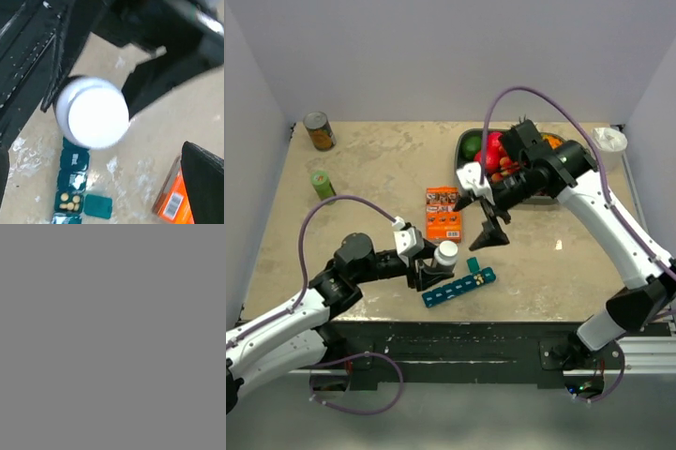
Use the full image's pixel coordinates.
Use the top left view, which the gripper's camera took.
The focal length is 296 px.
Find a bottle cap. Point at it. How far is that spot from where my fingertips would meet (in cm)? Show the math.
Where the fingertips would meet: pixel (94, 149), depth ~ 14.9 cm
Bottle cap: pixel (93, 112), depth ~ 18.2 cm
Forward = object depth - fingertip depth = 18.2 - 14.9 = 3.3 cm
Right of the fingertips ~ -0.1 cm
Down from the fingertips ~ -1.9 cm
Distance = sqrt(forward**2 + right**2 + down**2) = sqrt(3.3**2 + (-0.1)**2 + (-1.9)**2) = 3.8 cm
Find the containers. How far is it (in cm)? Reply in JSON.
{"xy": [74, 185], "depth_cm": 40.2}
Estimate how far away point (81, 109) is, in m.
0.180
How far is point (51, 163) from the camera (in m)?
0.425
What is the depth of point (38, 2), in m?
0.452
